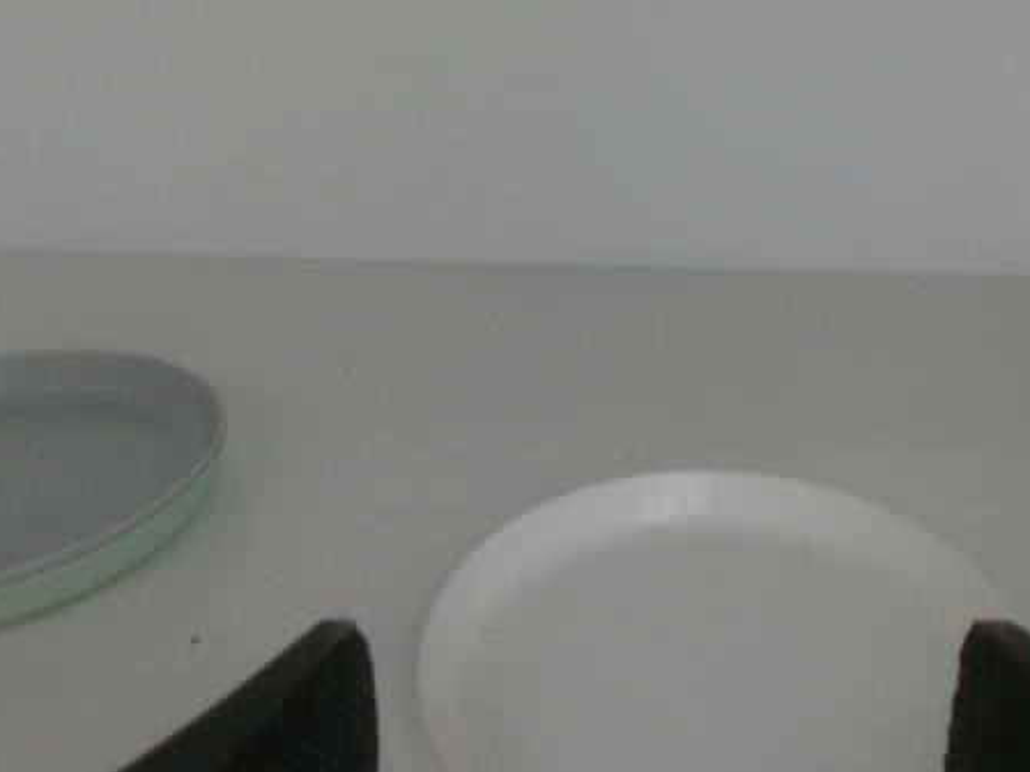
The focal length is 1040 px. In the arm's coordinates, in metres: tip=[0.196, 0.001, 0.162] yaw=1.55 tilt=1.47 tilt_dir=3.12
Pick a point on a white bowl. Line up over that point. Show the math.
White bowl: pixel (709, 644)
Going straight down, the gripper lands: below the image
Error right in the image: about 0.021 m
Error up in the image: about 0.184 m
Image right, in the arm's axes = (cos(yaw), sin(yaw)) = (cos(1.55), sin(1.55)) = (0.021, 1.000)
Image up, in the arm's axes = (-sin(yaw), cos(yaw)) = (-1.000, 0.021)
Move = error right * image right + error up * image up = 0.021 * (0.021, 1.000) + 0.184 * (-1.000, 0.021) = (-0.184, 0.025) m
New position = tip + move = (0.196, 0.001) + (-0.184, 0.025) = (0.012, 0.026) m
Length of the move = sqrt((-0.184)^2 + 0.025^2) = 0.186 m
Already lined up (within 0.02 m)? 0.186 >= 0.02, so no
